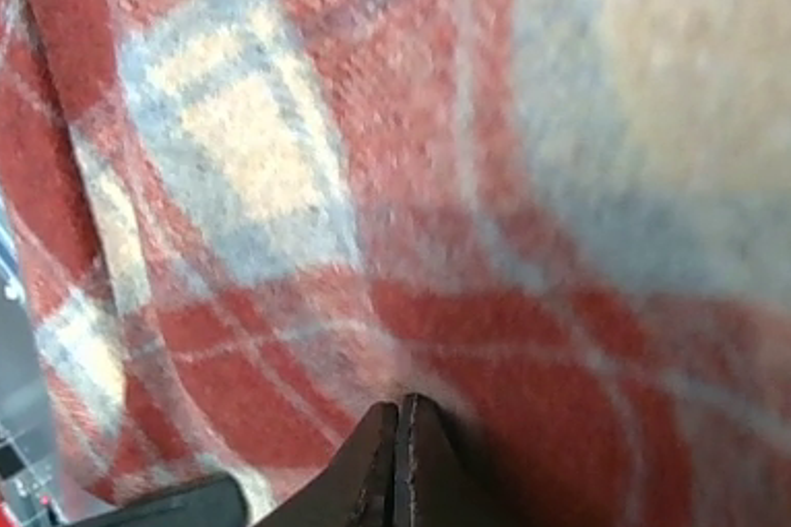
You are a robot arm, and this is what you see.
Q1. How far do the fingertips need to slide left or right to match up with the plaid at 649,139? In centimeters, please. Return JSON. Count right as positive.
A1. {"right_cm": 3}

